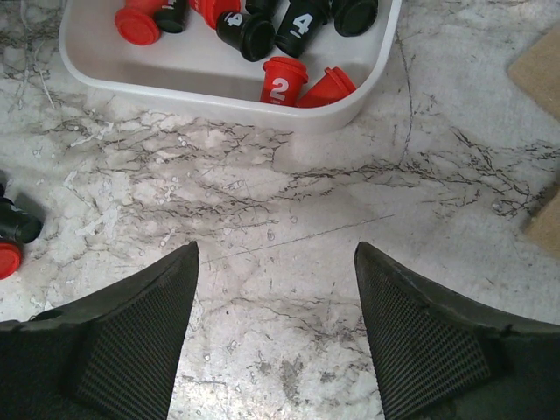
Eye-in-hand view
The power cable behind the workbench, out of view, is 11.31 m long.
Taking depth into account, what's the distance between the surface at (131, 122) and the surface at (82, 216)? I need it in inches. Roughly is fine.
=> 4 inches
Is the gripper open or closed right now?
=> The gripper is open, with a clear gap between its two fingers.
What is the direct line distance between the tabletop at (289, 220) and the surface at (226, 374)? I need it in inches. Roughly is fine.
=> 5 inches
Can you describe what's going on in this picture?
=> Two dark, ridged gripper fingers reach in from the bottom over a pale, veined surface. At the top is a white tray holding small red and black cup-shaped pieces, some marked with white numbers. A few more pieces sit at the left edge, and flat tan items are partly visible on the right.
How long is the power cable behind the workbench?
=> 11.31 m
What's the depth to the surface at (131, 122)? I need it in inches. Roughly is fine.
=> 12 inches
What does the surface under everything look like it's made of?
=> It looks like marble, or something printed to resemble it, with dark veins on a pale background.
How far away from the viewer does the surface at (82, 216) sit? I need it in inches. Roughly is fine.
=> 12 inches
